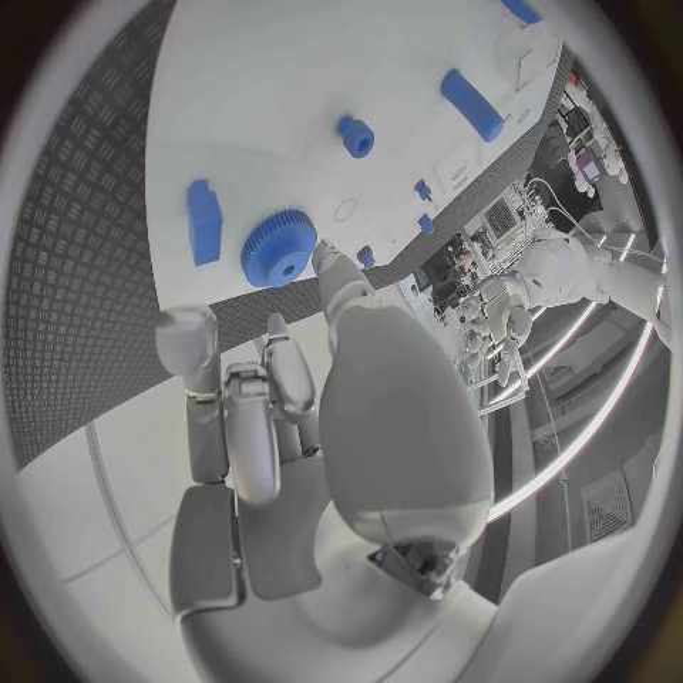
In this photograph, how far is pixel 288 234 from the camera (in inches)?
4.74

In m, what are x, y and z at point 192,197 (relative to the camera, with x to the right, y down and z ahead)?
(-0.064, -0.052, 0.062)

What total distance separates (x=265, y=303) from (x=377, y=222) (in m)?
0.162

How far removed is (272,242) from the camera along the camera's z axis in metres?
0.118

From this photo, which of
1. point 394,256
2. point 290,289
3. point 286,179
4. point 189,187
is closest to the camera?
point 189,187

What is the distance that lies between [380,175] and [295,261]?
0.095m

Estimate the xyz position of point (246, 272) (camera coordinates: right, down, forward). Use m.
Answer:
(-0.064, -0.040, 0.126)

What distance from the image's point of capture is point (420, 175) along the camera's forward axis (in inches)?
6.59

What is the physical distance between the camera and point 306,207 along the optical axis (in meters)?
0.128

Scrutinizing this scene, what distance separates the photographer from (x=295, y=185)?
10.4cm

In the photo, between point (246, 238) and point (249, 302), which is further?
point (249, 302)

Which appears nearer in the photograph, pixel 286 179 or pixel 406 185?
pixel 286 179

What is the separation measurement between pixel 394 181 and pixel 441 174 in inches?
3.36

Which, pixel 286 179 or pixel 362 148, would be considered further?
pixel 286 179

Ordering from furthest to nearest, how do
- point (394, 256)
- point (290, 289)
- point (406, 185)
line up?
1. point (394, 256)
2. point (290, 289)
3. point (406, 185)

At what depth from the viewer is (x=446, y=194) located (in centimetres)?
22.9

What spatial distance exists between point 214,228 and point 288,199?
0.062 metres

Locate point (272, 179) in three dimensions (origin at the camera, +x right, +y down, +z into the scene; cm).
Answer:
(-3.6, -7.4, 9.0)

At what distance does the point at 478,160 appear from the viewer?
18.3 centimetres

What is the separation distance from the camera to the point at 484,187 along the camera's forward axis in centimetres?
29.6

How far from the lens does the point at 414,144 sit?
0.391ft
